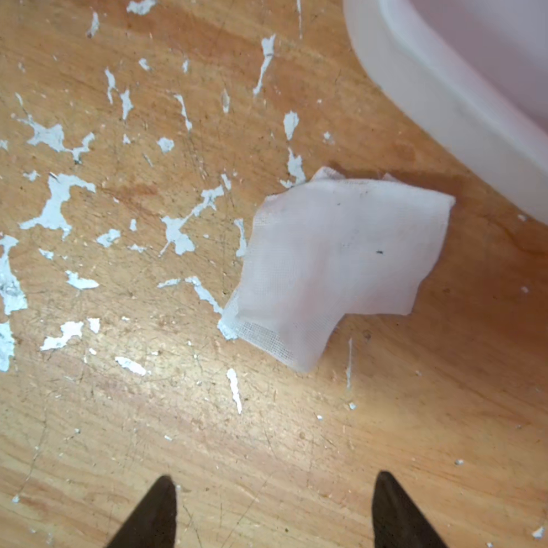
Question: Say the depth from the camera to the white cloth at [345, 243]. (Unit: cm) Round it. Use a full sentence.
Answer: In this image, the depth of the white cloth at [345, 243] is roughly 15cm.

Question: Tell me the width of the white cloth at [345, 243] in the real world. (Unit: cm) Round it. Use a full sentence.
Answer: To grasp the white cloth at [345, 243], the gripper must open about 7cm.

